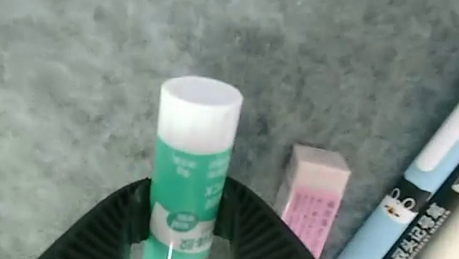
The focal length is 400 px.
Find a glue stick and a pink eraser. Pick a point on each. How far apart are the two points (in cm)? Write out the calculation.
Glue stick: at (200, 107), depth ≈ 9.9 cm
Pink eraser: at (310, 194), depth ≈ 12.4 cm
Offset in the image plane ≈ 4.2 cm
Depth offset = 12.4 - 9.9 = 2.5 cm
Straight-line distance = sqrt(offset in the image plane^2 + depth offset^2) = sqrt(4.2^2 + 2.5^2) = 4.9 cm
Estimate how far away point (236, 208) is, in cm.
11.4
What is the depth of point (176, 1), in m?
0.122
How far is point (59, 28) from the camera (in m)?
0.124
